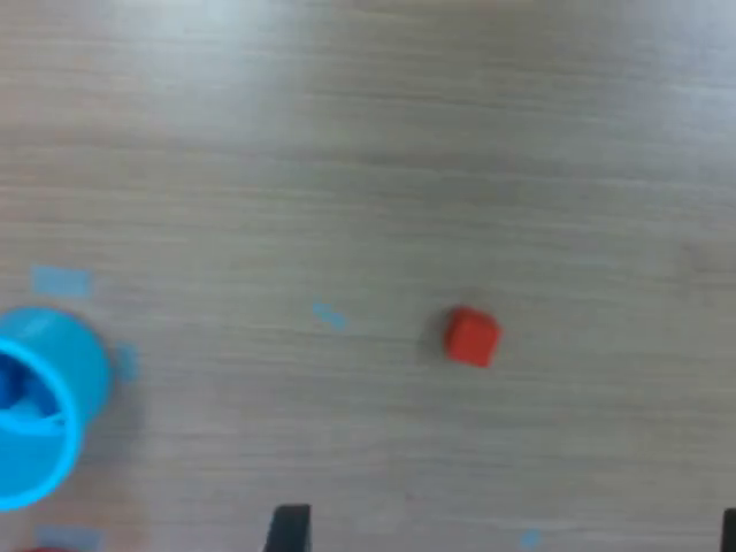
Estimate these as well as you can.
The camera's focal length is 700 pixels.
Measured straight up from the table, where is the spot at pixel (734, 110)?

0.0cm.

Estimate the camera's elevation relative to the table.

40.9cm.

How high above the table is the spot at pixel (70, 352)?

4.3cm.

